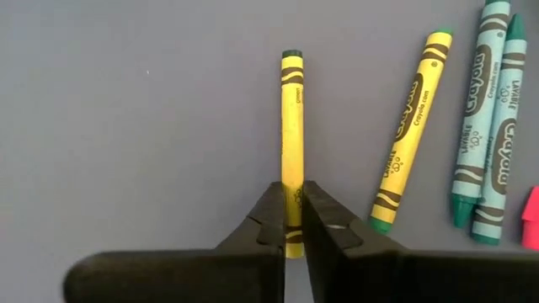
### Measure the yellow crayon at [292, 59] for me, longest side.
80 mm.

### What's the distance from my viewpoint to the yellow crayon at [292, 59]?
106 mm.

